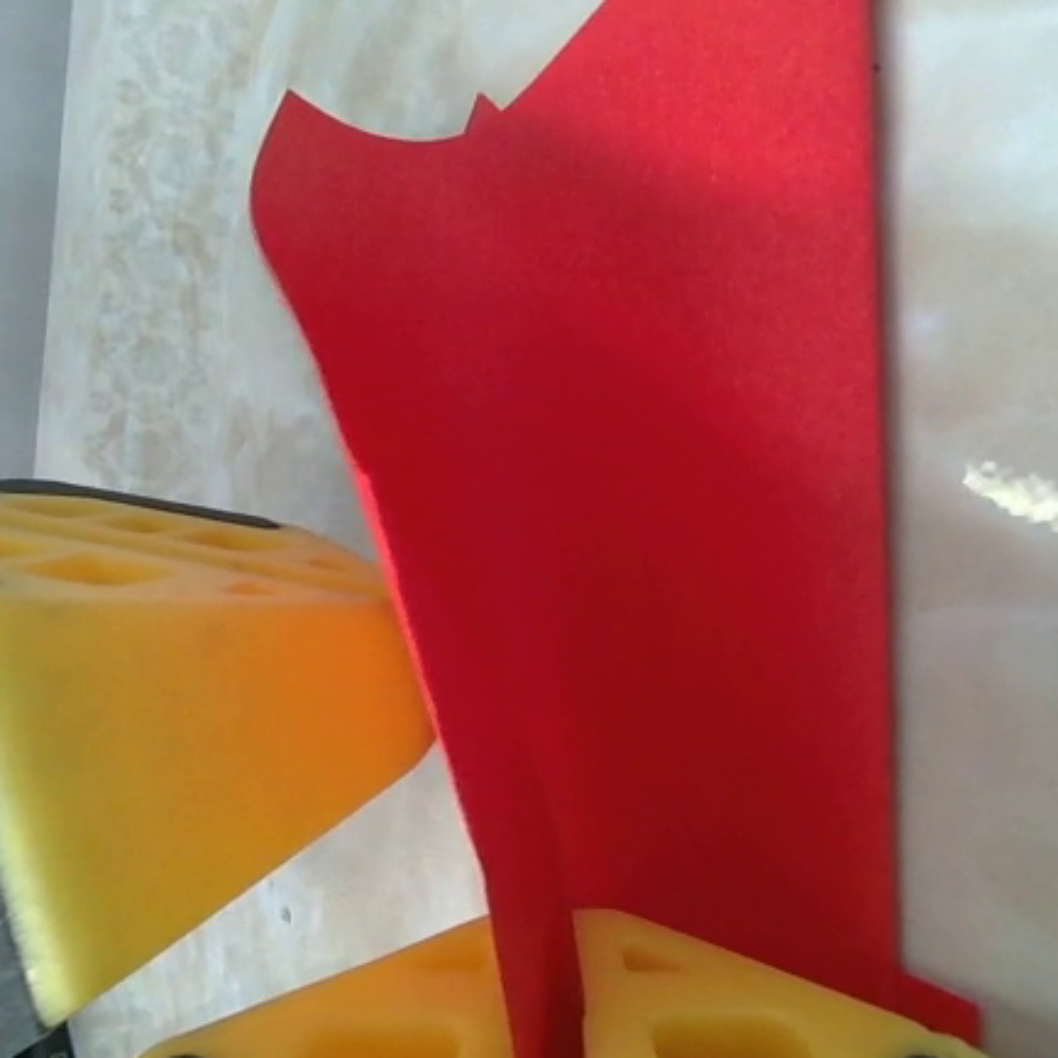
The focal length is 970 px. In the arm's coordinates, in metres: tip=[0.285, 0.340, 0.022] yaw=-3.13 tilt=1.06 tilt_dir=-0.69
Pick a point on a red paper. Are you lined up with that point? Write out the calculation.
Red paper: pixel (590, 313)
Where the gripper would land if it went straight down: (562, 954)
Gap right in the image ≈ -0.002 m
Gap up in the image ≈ 0.068 m
Image right, in the arm's axes = (cos(yaw), sin(yaw)) = (cos(-3.13), sin(-3.13)) = (-1.000, -0.012)
Image up, in the arm's axes = (-sin(yaw), cos(yaw)) = (0.012, -1.000)
Move = gap right * image right + gap up * image up = -0.002 * (-1.000, -0.012) + 0.068 * (0.012, -1.000) = (0.003, -0.068) m
Goal = tip + move = (0.285, 0.340) + (0.003, -0.068) = (0.288, 0.272) m
Distance to move = sqrt(0.003^2 + (-0.068)^2) = 0.068 m
Lined up (within 0.02 m)? 0.068 >= 0.02, so no
